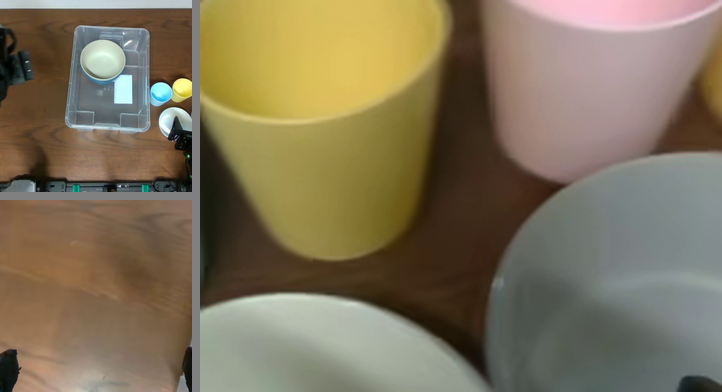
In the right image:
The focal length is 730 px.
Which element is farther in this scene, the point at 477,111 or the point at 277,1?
the point at 477,111

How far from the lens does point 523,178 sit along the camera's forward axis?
0.278m

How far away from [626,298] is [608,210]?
0.034 metres

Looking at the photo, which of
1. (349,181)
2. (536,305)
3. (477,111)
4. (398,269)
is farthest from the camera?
(477,111)

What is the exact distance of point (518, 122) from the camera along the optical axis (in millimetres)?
260

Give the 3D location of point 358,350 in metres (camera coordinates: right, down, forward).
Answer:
(-0.027, 0.041, 0.193)

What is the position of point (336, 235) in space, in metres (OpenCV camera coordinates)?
(-0.041, 0.013, 0.238)

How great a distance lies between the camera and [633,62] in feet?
0.703

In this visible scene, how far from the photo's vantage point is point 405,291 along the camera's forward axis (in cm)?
24.7

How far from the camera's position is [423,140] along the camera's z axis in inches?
9.03

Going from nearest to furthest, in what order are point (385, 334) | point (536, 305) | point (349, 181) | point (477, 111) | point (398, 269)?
point (385, 334) < point (349, 181) < point (536, 305) < point (398, 269) < point (477, 111)

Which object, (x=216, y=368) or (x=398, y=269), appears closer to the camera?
(x=216, y=368)

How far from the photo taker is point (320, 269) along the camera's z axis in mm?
251

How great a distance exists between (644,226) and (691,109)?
0.266 feet

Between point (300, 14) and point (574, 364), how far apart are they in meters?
0.140

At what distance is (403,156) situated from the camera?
219mm

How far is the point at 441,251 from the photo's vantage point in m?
0.257

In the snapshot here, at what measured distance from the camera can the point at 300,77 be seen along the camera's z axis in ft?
0.830

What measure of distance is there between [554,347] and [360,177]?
0.081 m

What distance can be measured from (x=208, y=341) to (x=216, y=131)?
2.27 inches

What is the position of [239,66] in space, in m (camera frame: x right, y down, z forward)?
(-0.072, -0.042, 0.229)

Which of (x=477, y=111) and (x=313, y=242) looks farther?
(x=477, y=111)

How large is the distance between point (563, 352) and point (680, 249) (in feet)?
0.159
